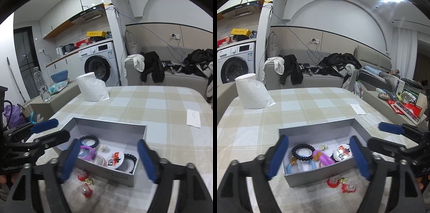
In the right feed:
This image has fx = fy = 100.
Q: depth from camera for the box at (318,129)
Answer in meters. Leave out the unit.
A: 0.216
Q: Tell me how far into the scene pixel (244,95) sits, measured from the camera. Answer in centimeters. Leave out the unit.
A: 28.8
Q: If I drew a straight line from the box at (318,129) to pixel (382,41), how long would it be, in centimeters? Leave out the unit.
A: 348.3
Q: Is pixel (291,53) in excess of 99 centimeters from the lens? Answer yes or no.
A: yes
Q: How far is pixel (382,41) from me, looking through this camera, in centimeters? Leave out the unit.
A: 227.3
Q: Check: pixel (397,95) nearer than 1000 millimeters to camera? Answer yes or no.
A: yes
